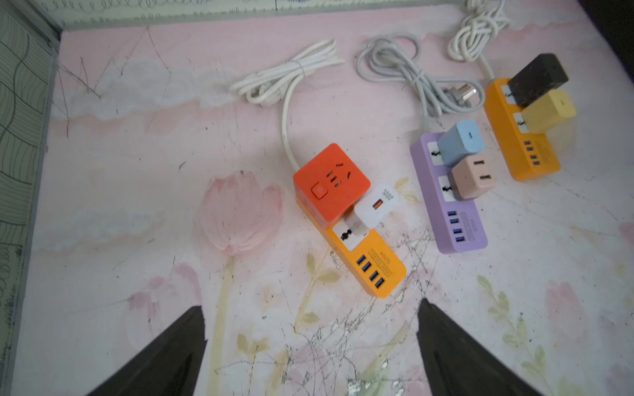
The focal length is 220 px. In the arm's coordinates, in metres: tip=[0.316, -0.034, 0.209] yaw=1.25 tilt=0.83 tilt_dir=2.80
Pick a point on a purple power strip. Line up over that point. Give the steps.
Purple power strip: pixel (456, 224)
Where the gripper would land: (308, 295)
Gap right in the image: about 0.189 m
Gap up in the image: about 0.078 m
Image right, in the arm's axes = (cos(yaw), sin(yaw)) = (cos(1.25), sin(1.25)) = (0.315, 0.949)
Image up, in the arm's axes = (-sin(yaw), cos(yaw)) = (-0.949, 0.315)
Move = gap right * image right + gap up * image up = 0.189 * (0.315, 0.949) + 0.078 * (-0.949, 0.315) = (-0.014, 0.204) m
Target = tip + move = (0.316, -0.034) + (-0.014, 0.204) = (0.302, 0.170) m
Distance to move = sqrt((-0.014)^2 + 0.204^2) = 0.204 m
Lined up before moving (within 0.02 m)? 0.204 >= 0.02, so no
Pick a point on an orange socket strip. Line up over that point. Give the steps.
Orange socket strip: pixel (527, 149)
Where the gripper would land: (308, 295)
Gap right in the image: about 0.324 m
Gap up in the image: about 0.186 m
Image right, in the arm's axes = (cos(yaw), sin(yaw)) = (cos(1.25), sin(1.25)) = (0.315, 0.949)
Image up, in the arm's axes = (-sin(yaw), cos(yaw)) = (-0.949, 0.315)
Move = gap right * image right + gap up * image up = 0.324 * (0.315, 0.949) + 0.186 * (-0.949, 0.315) = (-0.074, 0.366) m
Target = tip + move = (0.316, -0.034) + (-0.074, 0.366) = (0.242, 0.332) m
Distance to move = sqrt((-0.074)^2 + 0.366^2) = 0.373 m
Lined up before moving (within 0.02 m)? 0.373 >= 0.02, so no
